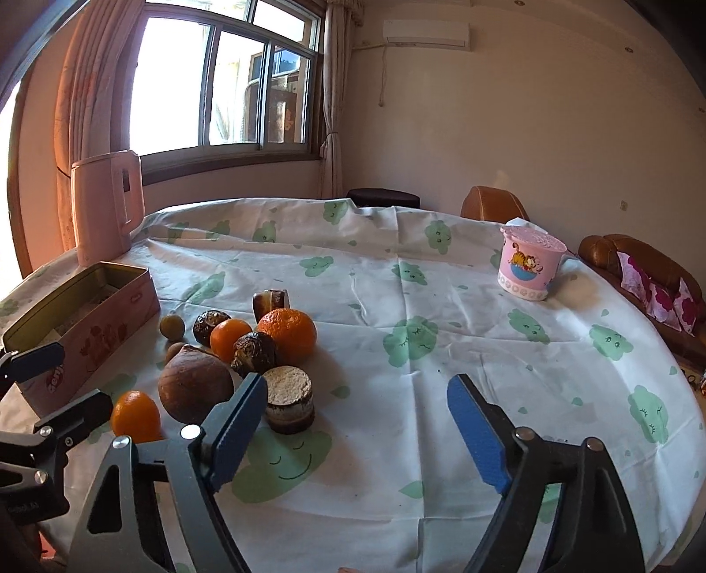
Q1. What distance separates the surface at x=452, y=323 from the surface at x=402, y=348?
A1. Roughly 72 millimeters in a straight line.

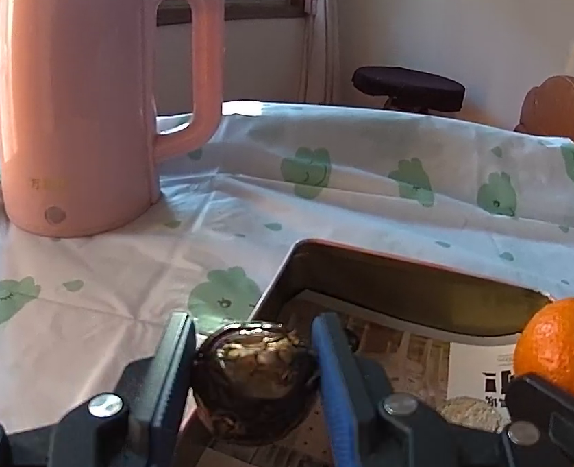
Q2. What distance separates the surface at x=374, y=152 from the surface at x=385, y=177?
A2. Roughly 36 millimeters in a straight line.

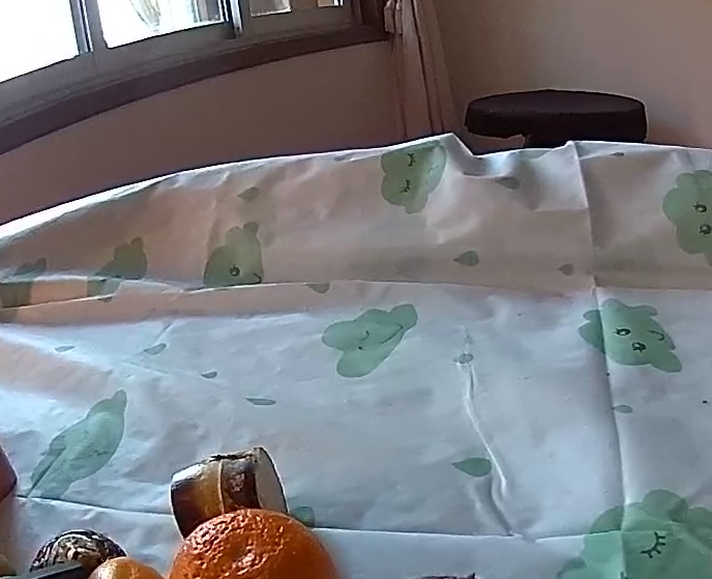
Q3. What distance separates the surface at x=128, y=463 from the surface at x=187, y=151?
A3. Roughly 1507 millimeters in a straight line.

